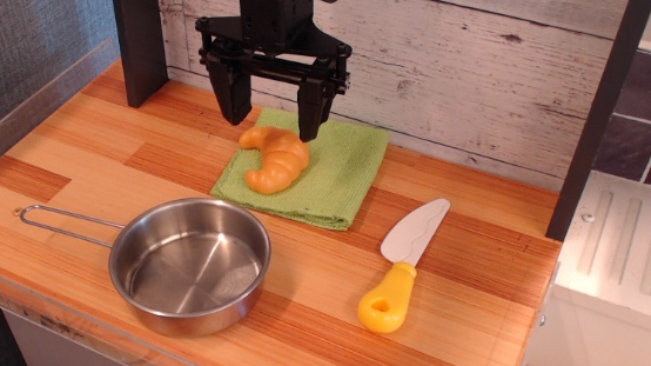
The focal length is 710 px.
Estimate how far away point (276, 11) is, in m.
0.413
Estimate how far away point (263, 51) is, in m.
0.434
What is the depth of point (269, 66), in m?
0.451
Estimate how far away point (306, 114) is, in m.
0.450
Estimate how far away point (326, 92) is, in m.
0.443
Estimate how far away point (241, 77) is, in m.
0.481
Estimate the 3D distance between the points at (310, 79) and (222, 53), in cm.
6.5
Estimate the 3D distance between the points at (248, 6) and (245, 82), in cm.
7.2
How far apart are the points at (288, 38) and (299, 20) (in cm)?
1.5
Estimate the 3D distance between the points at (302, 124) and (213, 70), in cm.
6.8
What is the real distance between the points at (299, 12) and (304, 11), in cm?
0.8
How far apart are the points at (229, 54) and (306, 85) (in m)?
0.061
